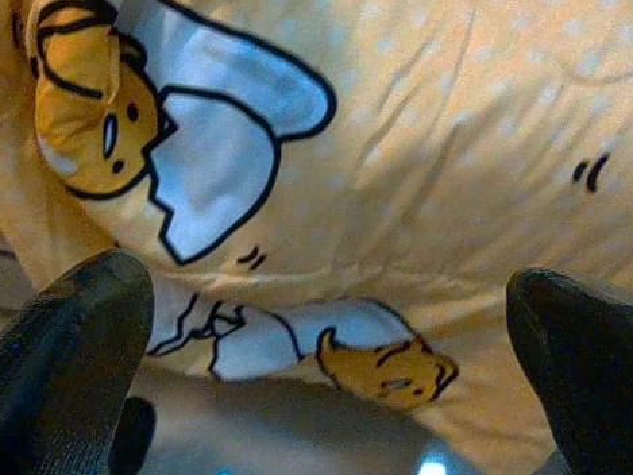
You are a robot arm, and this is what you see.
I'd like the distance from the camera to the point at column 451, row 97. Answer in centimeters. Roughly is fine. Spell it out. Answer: thirty-two centimetres
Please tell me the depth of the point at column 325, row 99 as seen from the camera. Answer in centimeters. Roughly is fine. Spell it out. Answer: thirty-two centimetres
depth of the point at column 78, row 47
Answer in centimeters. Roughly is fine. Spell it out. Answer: twenty-eight centimetres
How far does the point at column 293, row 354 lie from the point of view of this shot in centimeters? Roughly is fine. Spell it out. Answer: fifty-one centimetres
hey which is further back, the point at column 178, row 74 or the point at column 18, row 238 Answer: the point at column 18, row 238
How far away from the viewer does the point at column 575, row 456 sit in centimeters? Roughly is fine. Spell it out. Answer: eight centimetres
